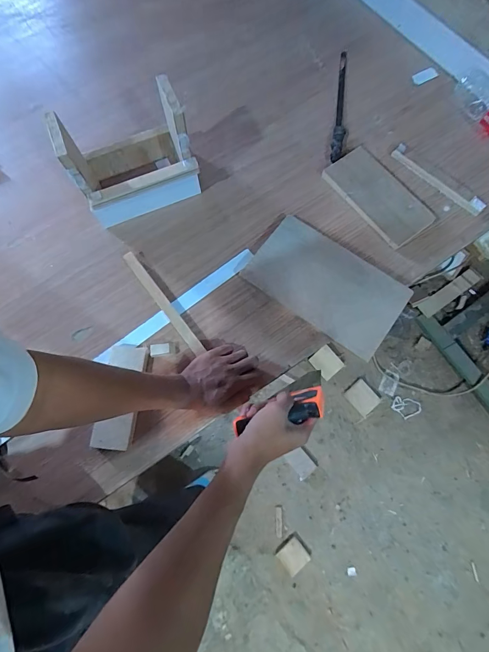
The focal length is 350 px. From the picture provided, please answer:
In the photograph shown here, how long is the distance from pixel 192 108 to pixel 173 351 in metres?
0.531

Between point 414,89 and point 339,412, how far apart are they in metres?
0.970

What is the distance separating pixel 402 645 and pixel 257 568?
482mm

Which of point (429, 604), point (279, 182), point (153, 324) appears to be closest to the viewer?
point (153, 324)

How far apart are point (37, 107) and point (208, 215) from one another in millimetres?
469

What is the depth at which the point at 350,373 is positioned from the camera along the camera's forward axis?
1291mm

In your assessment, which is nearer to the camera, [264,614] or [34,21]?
[34,21]

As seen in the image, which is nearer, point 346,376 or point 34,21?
point 34,21

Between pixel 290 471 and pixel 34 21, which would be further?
pixel 290 471

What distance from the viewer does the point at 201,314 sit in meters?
0.615

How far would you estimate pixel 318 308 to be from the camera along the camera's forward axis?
594 millimetres

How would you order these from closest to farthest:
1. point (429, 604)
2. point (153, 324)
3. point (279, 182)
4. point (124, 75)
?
point (153, 324) < point (279, 182) < point (124, 75) < point (429, 604)

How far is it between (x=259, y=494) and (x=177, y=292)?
2.893 feet

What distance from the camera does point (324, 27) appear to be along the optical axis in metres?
0.791

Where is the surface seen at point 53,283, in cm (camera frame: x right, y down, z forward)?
(-35.1, -7.8, 64.1)

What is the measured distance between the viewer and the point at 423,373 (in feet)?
4.251

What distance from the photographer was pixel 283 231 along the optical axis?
2.077 feet

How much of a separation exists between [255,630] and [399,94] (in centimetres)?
149.8

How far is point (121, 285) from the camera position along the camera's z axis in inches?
24.97

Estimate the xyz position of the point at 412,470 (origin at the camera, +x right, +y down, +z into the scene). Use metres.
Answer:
(0.577, 0.498, 1.202)

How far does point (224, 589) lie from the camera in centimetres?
112.3

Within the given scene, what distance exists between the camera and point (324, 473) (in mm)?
1217

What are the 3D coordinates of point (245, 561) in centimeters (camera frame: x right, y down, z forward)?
(0.3, 77.2, 114.7)
